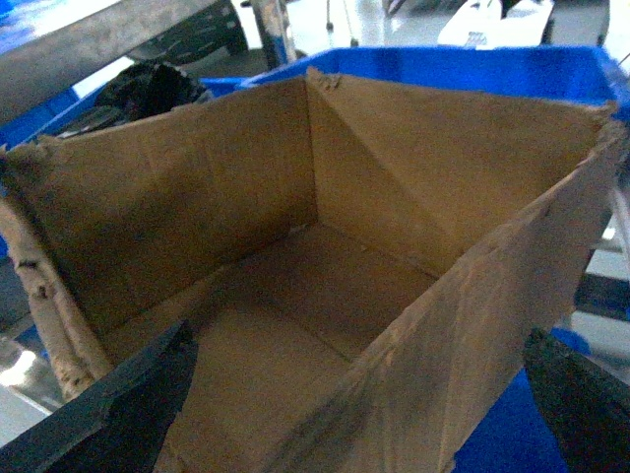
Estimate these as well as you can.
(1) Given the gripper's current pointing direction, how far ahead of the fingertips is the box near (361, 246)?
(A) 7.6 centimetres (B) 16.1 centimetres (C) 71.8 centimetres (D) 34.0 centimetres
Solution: (D) 34.0 centimetres
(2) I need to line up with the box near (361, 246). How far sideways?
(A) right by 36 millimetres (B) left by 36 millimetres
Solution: (A) right by 36 millimetres
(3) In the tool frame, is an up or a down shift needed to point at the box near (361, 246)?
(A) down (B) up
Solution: (A) down
